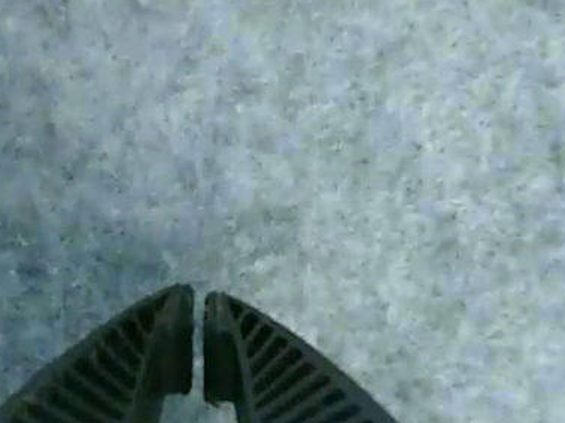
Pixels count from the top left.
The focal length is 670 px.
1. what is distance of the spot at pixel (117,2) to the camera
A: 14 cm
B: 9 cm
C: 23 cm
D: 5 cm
A: 14 cm
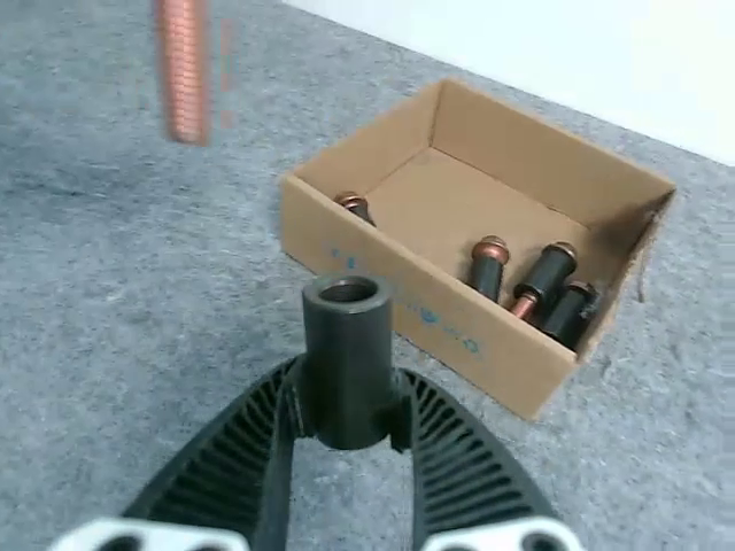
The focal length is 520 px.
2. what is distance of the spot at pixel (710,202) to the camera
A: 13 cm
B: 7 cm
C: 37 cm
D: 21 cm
C: 37 cm
